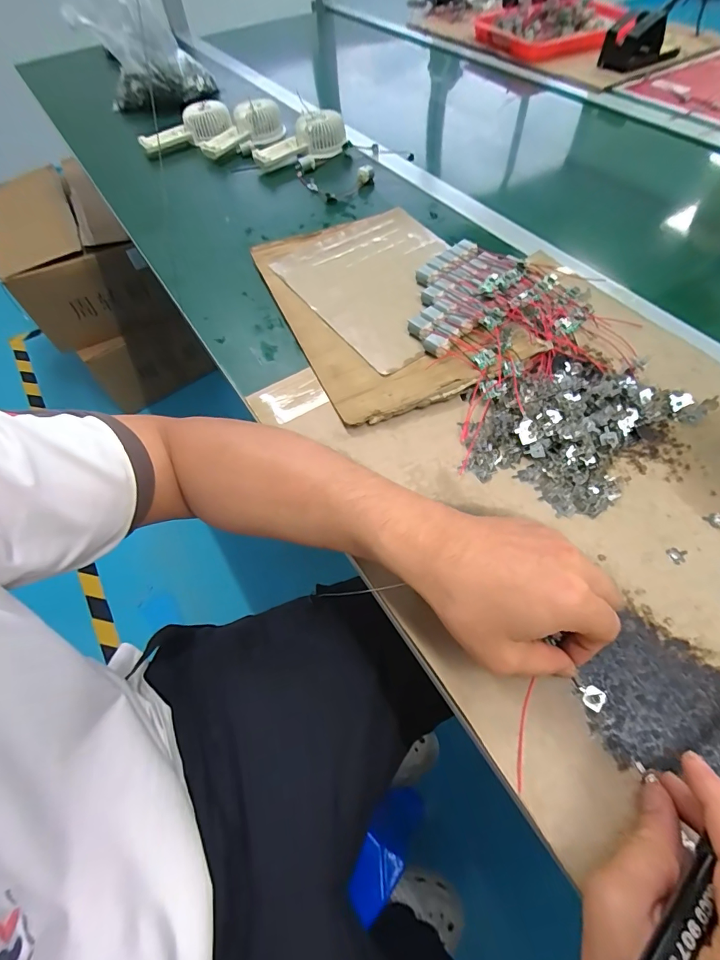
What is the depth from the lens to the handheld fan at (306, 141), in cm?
66.7
